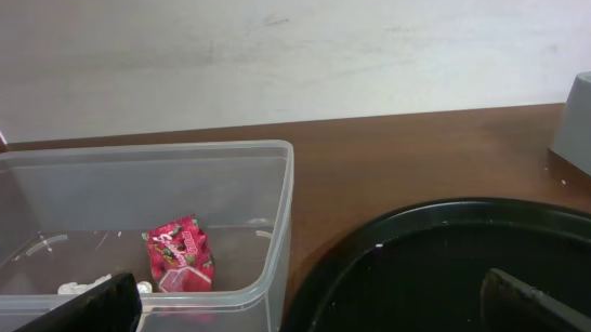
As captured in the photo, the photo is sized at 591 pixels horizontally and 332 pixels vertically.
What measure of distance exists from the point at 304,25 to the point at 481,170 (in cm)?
33.7

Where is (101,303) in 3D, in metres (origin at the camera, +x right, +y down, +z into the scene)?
(-0.044, 0.031, 0.080)

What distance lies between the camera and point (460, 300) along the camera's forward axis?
0.907 ft

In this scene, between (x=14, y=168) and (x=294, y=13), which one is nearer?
(x=14, y=168)

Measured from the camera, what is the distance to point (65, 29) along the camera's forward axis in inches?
22.15

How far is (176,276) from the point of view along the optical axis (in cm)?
32.0

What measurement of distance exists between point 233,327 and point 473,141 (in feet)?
1.475

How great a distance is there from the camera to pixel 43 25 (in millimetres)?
561

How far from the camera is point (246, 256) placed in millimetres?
348

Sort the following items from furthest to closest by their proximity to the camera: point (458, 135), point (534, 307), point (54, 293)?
point (458, 135) > point (54, 293) > point (534, 307)

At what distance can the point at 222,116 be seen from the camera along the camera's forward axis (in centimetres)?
63.1

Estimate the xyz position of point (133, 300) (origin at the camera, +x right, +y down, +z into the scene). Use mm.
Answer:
(-43, 36, 95)

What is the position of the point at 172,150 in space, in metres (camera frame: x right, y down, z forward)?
(-0.120, -0.015, 0.352)

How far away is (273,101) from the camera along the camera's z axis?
24.19 inches

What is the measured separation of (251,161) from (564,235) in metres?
0.309

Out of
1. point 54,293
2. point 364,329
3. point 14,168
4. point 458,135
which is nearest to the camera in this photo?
point 364,329

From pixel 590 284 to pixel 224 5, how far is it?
0.556 m

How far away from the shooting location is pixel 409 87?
1.956ft

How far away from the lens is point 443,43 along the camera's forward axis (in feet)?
1.833

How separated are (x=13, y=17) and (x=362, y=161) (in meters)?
0.575

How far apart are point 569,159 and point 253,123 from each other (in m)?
0.479

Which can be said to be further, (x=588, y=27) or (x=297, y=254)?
(x=588, y=27)

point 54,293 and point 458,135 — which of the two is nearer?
point 54,293
